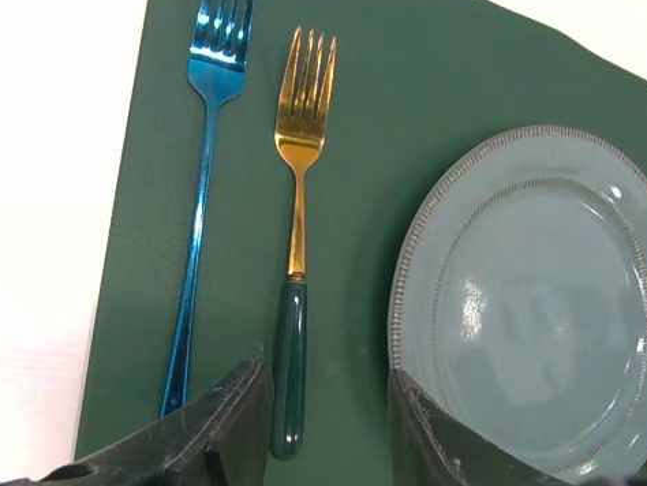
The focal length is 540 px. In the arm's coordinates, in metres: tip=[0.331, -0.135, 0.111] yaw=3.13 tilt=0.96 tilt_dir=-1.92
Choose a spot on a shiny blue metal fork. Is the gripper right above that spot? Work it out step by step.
Shiny blue metal fork: at (202, 190)
Going straight down, the gripper lands at: (242, 350)
Gap right in the image ≈ -0.020 m
Gap up in the image ≈ 0.069 m
Image right, in the arm's axes = (cos(yaw), sin(yaw)) = (cos(3.13), sin(3.13)) = (-1.000, 0.012)
Image up, in the arm's axes = (-sin(yaw), cos(yaw)) = (-0.012, -1.000)
Move = gap right × image right + gap up × image up = -0.020 × (-1.000, 0.012) + 0.069 × (-0.012, -1.000) = (0.019, -0.069) m
Target = tip + move = (0.331, -0.135) + (0.019, -0.069) = (0.350, -0.204) m
Length of the move = √(0.019² + (-0.069)²) = 0.072 m
Lined up (within 0.02 m)? 0.072 ≥ 0.02, so no
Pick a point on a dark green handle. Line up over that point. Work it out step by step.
Dark green handle: at (291, 361)
Going straight down, the gripper lands at: (242, 350)
Gap right in the image ≈ 0.021 m
Gap up in the image ≈ -0.005 m
Image right, in the arm's axes = (cos(yaw), sin(yaw)) = (cos(3.13), sin(3.13)) = (-1.000, 0.012)
Image up, in the arm's axes = (-sin(yaw), cos(yaw)) = (-0.012, -1.000)
Move = gap right × image right + gap up × image up = 0.021 × (-1.000, 0.012) + (-0.005) × (-0.012, -1.000) = (-0.021, 0.005) m
Target = tip + move = (0.331, -0.135) + (-0.021, 0.005) = (0.310, -0.130) m
Length of the move = √((-0.021)² + 0.005²) = 0.022 m
Lined up before moving (within 0.02 m)? 0.022 ≥ 0.02, so no
